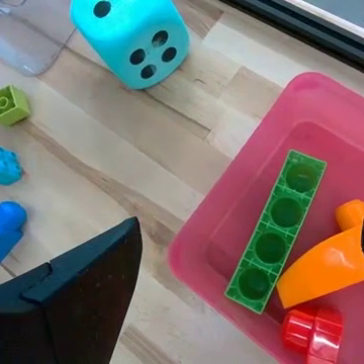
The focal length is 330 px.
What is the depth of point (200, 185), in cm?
31.5
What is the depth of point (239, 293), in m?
0.251
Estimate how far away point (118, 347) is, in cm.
29.2
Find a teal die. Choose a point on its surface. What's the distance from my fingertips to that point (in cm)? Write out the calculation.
Where the fingertips would meet: at (260, 236), depth ≈ 10.9 cm
Teal die: at (129, 39), depth ≈ 27.6 cm
Ahead = object depth - fingertip depth = 27.6 - 10.9 = 16.7 cm
Right of the fingertips ≈ -9.4 cm
Down from the fingertips ≈ -13.8 cm
Total distance = √(ahead² + right² + down²) = √(16.7² + (-9.4)² + (-13.8)²) = 23.6 cm
